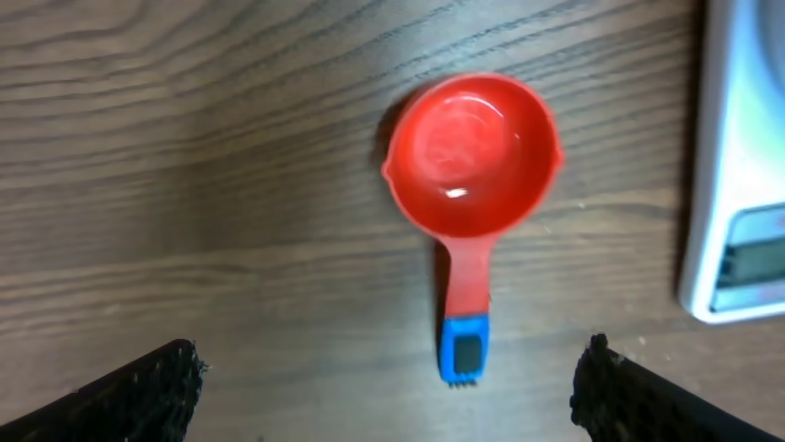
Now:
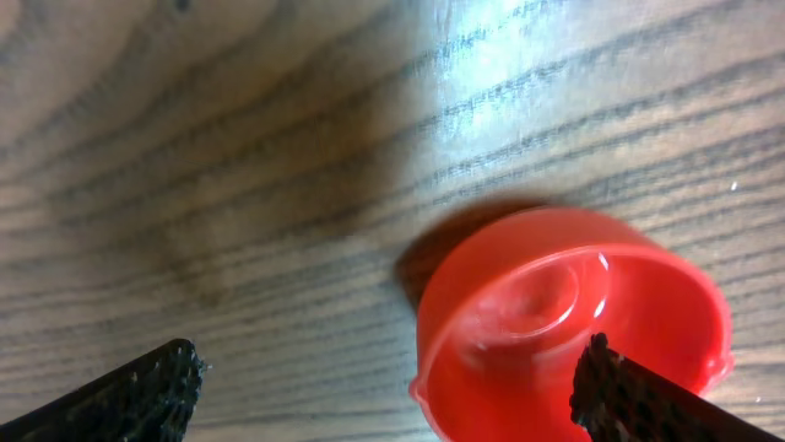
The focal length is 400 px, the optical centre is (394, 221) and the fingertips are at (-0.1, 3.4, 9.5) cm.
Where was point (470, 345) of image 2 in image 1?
[423, 171]
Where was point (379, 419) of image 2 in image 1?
[369, 242]
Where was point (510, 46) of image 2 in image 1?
out of view
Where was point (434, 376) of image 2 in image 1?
[395, 163]
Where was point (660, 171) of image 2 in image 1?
[537, 64]
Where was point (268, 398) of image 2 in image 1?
[294, 223]
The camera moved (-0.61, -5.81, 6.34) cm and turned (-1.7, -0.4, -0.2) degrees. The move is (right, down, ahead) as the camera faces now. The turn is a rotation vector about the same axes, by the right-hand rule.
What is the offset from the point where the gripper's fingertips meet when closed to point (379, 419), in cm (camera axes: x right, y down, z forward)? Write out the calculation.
Match in image 1: (369, 242)
Lens distortion: small
With the camera's turn undone = (369, 242) rotated by (1.7, 0.4, 0.2) degrees = (372, 230)
Parallax in y = 230 - 419 = -189 px
Pixels from centre = 230 - 221 = 9 px
Depth = (focal length * move down - pixels from centre * move ahead) / parallax = (400 * (-5.81) - 9 * 6.34) / (-189) = (-2324 - 57.06) / (-189) = -2381.06 / (-189) = 12.6 cm
Right of the camera = (x - centre x) * depth / focal length = (379 - 394) * 12.6 / 400 = -0.5 cm
Down from the camera = (y - centre y) * depth / focal length = (419 - 221) * 12.6 / 400 = 6.2 cm
From the fingertips = (right, down, depth) - fingertips = (-0.5, 6.2, 12.6) - (-0.1, 3.4, 9.5) = (-0.4, 2.8, 3.1) cm
Would the fingertips close on that exact spot? no
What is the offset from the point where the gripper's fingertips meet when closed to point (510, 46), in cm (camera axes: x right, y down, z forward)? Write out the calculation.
Match in image 1: out of view, so can't triangulate
Depth ~ 9.0 cm
Right of the camera = (x - centre x) * depth / focal length = (510 - 394) * 9.0 / 400 = 2.6 cm
Down from the camera = (y - centre y) * depth / focal length = (46 - 221) * 9.0 / 400 = -3.9 cm
From the fingertips = (right, down, depth) - fingertips = (2.6, -3.9, 9.0) - (-0.1, 3.4, 9.5) = (2.7, -7.3, -0.5) cm
Would the fingertips close on that exact spot? no
